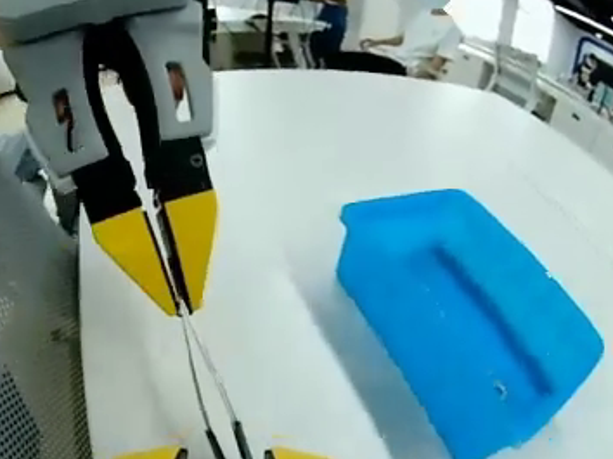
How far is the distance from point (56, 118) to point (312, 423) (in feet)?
0.579

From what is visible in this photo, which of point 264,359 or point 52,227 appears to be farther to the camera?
point 52,227

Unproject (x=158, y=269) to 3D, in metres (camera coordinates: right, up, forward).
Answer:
(-0.054, -0.014, 0.126)

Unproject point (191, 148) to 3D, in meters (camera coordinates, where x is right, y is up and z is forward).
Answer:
(-0.042, 0.031, 0.131)

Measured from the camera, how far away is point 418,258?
0.273 meters

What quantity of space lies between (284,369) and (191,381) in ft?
0.164

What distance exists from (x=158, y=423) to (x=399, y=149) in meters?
0.402

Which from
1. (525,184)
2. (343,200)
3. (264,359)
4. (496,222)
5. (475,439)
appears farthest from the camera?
(525,184)

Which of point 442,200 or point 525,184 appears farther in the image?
point 525,184

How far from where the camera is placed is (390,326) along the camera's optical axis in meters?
0.198

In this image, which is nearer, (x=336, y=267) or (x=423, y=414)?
(x=423, y=414)

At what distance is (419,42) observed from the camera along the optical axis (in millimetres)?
1981

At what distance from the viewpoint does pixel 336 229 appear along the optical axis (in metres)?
0.292

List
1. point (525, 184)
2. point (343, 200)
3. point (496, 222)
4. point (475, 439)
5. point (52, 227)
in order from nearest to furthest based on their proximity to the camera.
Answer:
point (475, 439) → point (52, 227) → point (496, 222) → point (343, 200) → point (525, 184)

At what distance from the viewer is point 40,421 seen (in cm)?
13.5

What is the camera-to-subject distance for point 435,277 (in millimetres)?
260

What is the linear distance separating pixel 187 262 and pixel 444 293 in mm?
188

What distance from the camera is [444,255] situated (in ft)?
0.915

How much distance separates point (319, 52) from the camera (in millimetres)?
2273

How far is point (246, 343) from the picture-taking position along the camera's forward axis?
194 millimetres

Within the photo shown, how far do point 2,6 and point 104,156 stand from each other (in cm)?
7.0

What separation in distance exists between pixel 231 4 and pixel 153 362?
175.28 inches

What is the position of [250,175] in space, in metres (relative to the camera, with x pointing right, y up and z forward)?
(-0.052, 0.051, 0.341)
